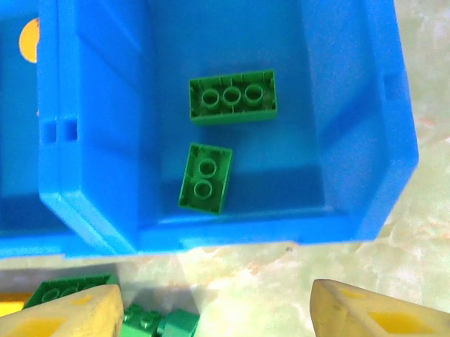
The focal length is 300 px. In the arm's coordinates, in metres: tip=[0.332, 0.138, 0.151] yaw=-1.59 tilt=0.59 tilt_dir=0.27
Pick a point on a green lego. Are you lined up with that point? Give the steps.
Green lego: at (50, 290)
Going straight down, the gripper lands at: (248, 250)
Gap right in the picture ≈ -0.158 m
Gap up in the picture ≈ -0.029 m
Picture right, in the arm's axes = (cos(yaw), sin(yaw)) = (cos(-1.59), sin(-1.59)) = (-0.019, -1.000)
Picture up, in the arm's axes = (-sin(yaw), cos(yaw)) = (1.000, -0.019)
Move = gap right × picture right + gap up × picture up = -0.158 × (-0.019, -1.000) + (-0.029) × (1.000, -0.019) = (-0.026, 0.159) m
Goal = tip + move = (0.332, 0.138) + (-0.026, 0.159) = (0.306, 0.297) m
Distance to move = √((-0.026)² + 0.159²) = 0.161 m
Lined up (within 0.02 m)? 0.161 ≥ 0.02, so no
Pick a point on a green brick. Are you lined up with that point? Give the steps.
Green brick: at (232, 98)
Going straight down, the gripper lands at: (248, 250)
Gap right in the picture ≈ -0.006 m
Gap up in the picture ≈ 0.116 m
Picture right, in the arm's axes = (cos(yaw), sin(yaw)) = (cos(-1.59), sin(-1.59)) = (-0.019, -1.000)
Picture up, in the arm's axes = (-sin(yaw), cos(yaw)) = (1.000, -0.019)
Move = gap right × picture right + gap up × picture up = -0.006 × (-0.019, -1.000) + 0.116 × (1.000, -0.019) = (0.116, 0.004) m
Goal = tip + move = (0.332, 0.138) + (0.116, 0.004) = (0.448, 0.142) m
Distance to move = √(0.116² + 0.004²) = 0.116 m
Lined up (within 0.02 m)? 0.116 ≥ 0.02, so no
